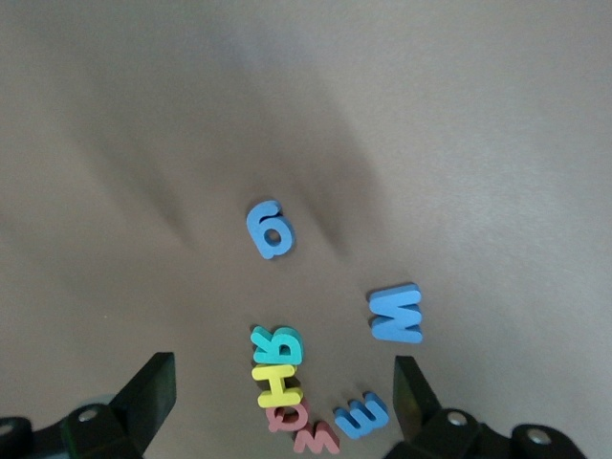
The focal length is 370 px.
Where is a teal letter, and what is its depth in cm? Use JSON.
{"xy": [276, 346], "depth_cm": 25.1}
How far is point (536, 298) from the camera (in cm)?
22.2
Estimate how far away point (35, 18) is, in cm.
20.2
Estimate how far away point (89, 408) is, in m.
0.112
